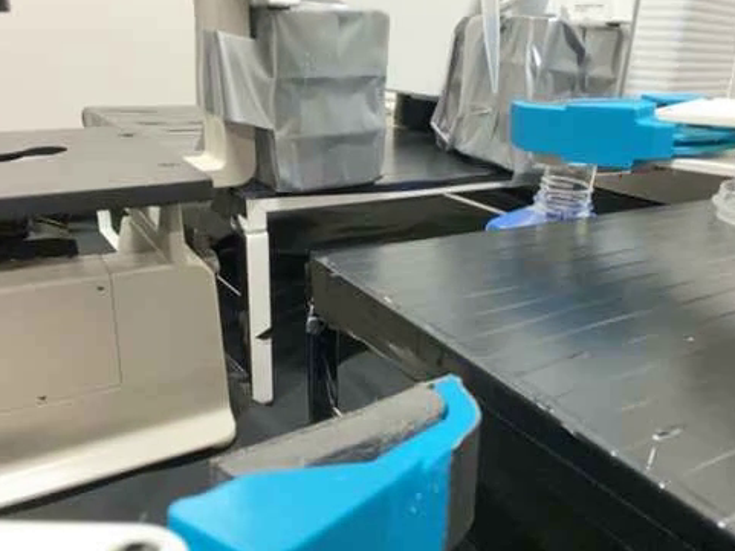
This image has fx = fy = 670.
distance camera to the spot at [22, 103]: 35.2 in
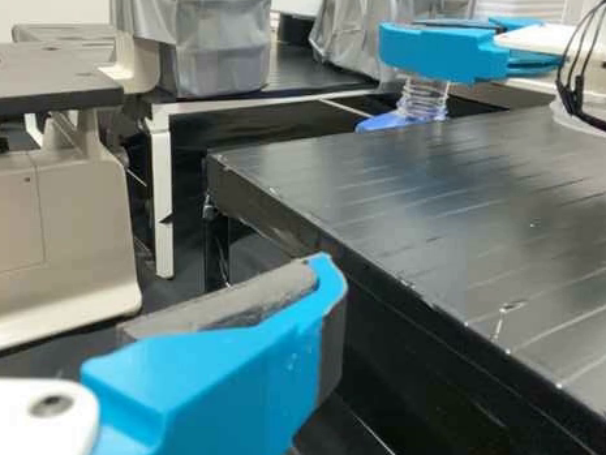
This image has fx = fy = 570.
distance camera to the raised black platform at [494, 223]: 10.2 in
